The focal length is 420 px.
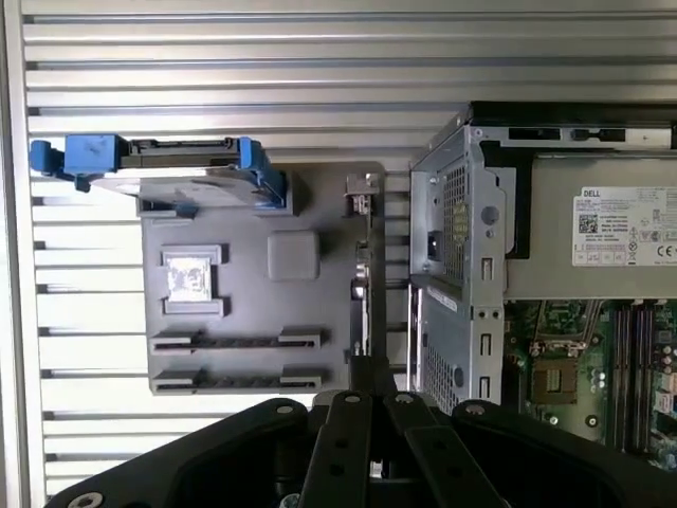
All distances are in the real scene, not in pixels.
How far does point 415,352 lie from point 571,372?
148 millimetres

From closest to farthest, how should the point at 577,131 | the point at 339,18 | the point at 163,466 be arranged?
the point at 163,466 → the point at 577,131 → the point at 339,18

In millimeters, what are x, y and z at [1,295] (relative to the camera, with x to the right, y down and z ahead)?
(-305, 33, 373)

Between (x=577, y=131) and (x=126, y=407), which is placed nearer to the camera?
(x=577, y=131)

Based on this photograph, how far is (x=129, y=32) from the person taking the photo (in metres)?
0.37

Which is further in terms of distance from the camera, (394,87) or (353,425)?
(394,87)

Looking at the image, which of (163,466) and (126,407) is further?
(126,407)

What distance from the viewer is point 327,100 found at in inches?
14.57

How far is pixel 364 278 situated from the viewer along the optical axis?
306 mm

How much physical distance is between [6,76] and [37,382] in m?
0.28

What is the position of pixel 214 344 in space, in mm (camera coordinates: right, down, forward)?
(-110, 75, 367)

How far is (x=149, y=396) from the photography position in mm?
382

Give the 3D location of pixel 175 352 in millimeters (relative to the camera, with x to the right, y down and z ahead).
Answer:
(-139, 79, 352)

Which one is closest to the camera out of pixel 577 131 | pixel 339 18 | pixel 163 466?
pixel 163 466

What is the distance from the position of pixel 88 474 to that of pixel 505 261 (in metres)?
0.41

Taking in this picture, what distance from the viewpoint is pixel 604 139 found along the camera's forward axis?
211 millimetres

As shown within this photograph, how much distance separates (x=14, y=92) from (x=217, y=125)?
0.18 meters

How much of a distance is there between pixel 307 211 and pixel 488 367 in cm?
21.1

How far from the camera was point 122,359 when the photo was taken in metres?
0.38

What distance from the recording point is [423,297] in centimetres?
31.5

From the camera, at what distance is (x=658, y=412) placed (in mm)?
373

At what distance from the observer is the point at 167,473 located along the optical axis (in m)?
0.08

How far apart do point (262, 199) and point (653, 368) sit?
0.37m
